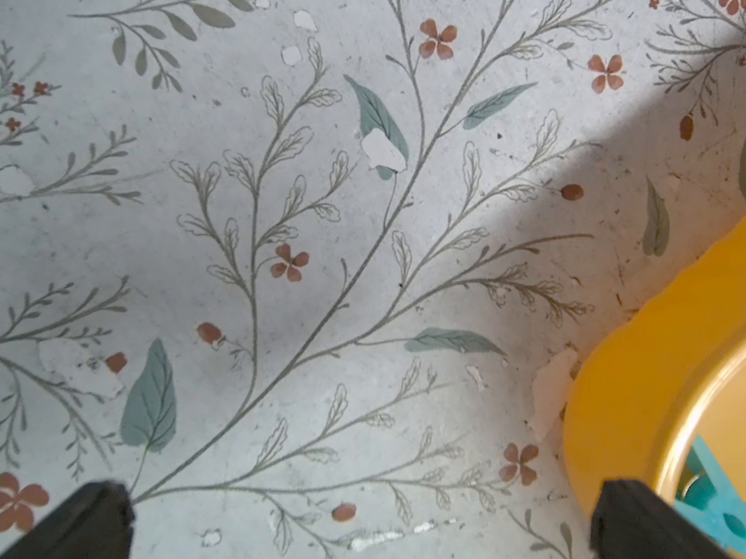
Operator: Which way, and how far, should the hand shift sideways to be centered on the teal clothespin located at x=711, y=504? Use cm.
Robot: right: 11 cm
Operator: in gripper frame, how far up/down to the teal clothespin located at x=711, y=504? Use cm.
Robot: down: 7 cm
